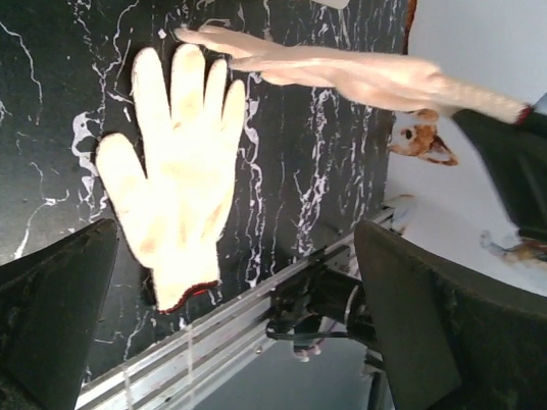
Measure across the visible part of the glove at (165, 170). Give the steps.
Actual size ≈ 17.4 cm
Endpoints: (151, 269), (183, 45)
Size in pixels = sqrt((183 - 151)^2 + (269 - 45)^2) = 226 px
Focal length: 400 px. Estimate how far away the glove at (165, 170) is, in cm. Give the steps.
Depth = focal length * actual size / size in pixels = 400 * 17.4 / 226 = 30.8 cm
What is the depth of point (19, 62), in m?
0.221
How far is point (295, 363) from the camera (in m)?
0.563
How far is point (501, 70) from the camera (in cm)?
63.1
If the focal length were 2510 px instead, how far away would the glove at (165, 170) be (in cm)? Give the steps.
Depth = focal length * actual size / size in pixels = 2510 * 17.4 / 226 = 193.2 cm
